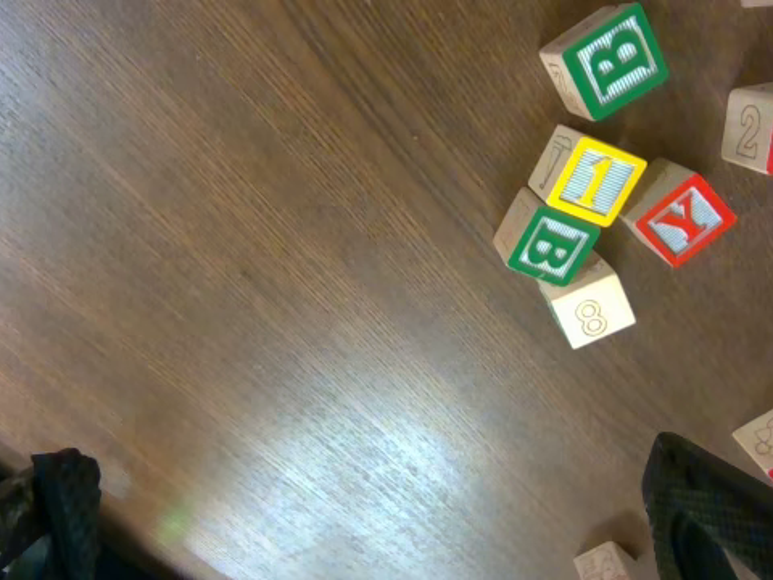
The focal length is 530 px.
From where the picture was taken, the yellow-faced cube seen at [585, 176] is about 21 centimeters away.
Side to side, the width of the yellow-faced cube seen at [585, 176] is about 4 centimeters.
